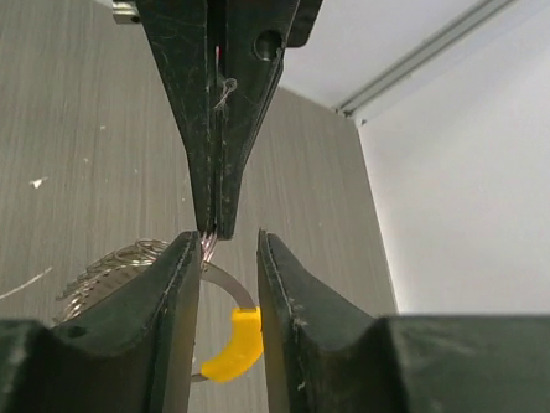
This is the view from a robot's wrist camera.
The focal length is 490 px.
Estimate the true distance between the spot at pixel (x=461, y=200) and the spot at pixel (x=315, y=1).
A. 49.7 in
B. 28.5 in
B
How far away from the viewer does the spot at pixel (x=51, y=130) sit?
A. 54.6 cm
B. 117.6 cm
A
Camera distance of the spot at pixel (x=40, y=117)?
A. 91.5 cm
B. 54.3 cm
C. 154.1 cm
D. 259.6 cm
B
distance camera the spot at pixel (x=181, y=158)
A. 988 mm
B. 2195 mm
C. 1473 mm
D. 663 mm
D
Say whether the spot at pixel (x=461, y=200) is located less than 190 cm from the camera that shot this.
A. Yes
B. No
A
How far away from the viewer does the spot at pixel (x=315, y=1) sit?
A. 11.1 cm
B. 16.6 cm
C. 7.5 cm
B
